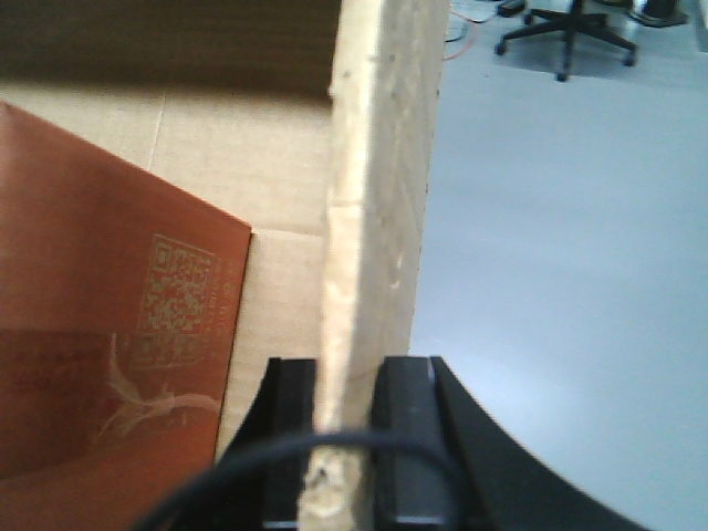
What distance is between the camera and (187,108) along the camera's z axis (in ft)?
0.959

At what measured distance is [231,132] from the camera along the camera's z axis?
11.29 inches

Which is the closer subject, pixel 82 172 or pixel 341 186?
pixel 341 186

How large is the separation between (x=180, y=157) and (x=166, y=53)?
0.061 m

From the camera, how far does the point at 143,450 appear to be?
0.247m

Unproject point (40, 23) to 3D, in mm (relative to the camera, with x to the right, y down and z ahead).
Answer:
(-180, -129, 316)

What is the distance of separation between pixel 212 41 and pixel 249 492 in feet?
0.887

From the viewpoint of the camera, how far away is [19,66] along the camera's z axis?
311 millimetres

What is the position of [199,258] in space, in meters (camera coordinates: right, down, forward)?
(-0.071, 0.004, 0.252)

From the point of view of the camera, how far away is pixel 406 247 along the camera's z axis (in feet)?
0.507

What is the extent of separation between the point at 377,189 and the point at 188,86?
223mm

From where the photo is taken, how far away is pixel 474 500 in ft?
0.236

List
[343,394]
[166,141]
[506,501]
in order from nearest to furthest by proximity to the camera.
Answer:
[506,501], [343,394], [166,141]

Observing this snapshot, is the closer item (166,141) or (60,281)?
(60,281)

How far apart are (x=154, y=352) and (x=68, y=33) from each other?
0.640ft

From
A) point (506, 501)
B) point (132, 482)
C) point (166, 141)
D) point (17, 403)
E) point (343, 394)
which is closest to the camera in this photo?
point (506, 501)

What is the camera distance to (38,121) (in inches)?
6.41

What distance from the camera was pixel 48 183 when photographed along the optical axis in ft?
0.550

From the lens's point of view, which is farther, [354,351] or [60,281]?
[60,281]

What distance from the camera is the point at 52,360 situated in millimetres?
181

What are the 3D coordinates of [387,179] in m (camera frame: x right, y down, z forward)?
(0.007, -0.015, 0.115)

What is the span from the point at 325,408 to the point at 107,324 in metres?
0.148

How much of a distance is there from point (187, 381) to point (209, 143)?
122 mm
